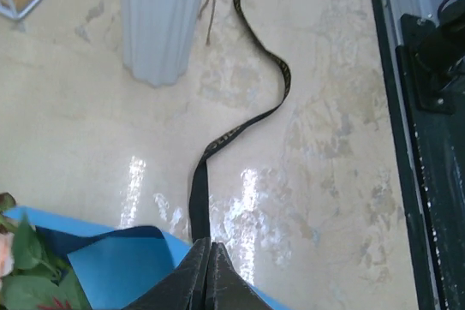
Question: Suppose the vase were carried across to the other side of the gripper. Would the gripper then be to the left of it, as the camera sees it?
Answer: Yes.

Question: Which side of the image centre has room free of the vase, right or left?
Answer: Right.

